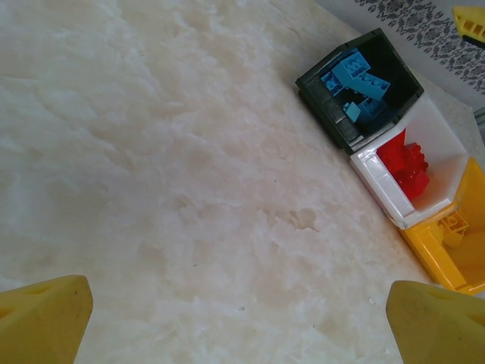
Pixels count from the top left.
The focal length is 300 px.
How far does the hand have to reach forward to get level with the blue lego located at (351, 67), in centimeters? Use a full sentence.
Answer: Along the tool axis, the blue lego located at (351, 67) sits beyond the tool tip by 38.8 centimeters.
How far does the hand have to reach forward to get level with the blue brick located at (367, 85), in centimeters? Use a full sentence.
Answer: Along the tool axis, the blue brick located at (367, 85) sits beyond the tool tip by 40.5 centimeters.
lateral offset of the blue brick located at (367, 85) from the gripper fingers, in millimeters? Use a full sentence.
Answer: The arm's lateral step to align the jaws with the blue brick located at (367, 85) is 195 millimeters to the right.
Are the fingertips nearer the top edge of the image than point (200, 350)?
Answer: Yes.
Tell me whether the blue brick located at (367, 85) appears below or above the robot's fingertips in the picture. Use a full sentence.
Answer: In the picture, the blue brick located at (367, 85) is above the robot's fingertips.
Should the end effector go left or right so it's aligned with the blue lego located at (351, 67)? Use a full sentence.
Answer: The blue lego located at (351, 67) is positioned to the gripper's right.
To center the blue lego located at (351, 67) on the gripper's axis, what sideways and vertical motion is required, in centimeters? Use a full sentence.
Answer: To line the gripper up with the blue lego located at (351, 67) in its own frame, it should move 16.0 centimeters to the right and 3.6 centimeters up.
